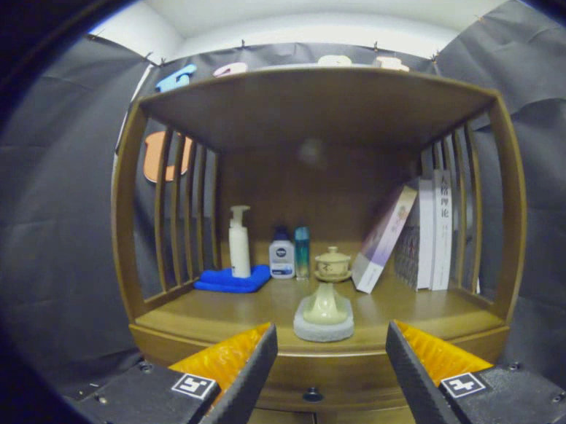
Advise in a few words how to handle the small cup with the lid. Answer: Lift gently, keeping the lid steady
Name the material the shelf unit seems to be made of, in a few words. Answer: Brown wood
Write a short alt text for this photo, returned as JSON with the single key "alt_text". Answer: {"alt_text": "Fisheye view of a gripper in front of a wooden shelf holding bottles, a blue cloth, a lidded cup and books"}
What's the 3D distance the surface at (409, 85) to the glossy wooden cabinet at pixel (319, 208)? No need to be exact. Answer: 39 centimeters.
depth from camera for the surface at (409, 85)
No need to be exact. Answer: 24 centimeters.
Would you say the glossy wooden cabinet at pixel (319, 208) lies more than 20 centimeters from where the camera is? (yes/no) Answer: Yes.
How far does the camera sit from the point at pixel (210, 318)? No need to be exact. Answer: 31 centimeters.
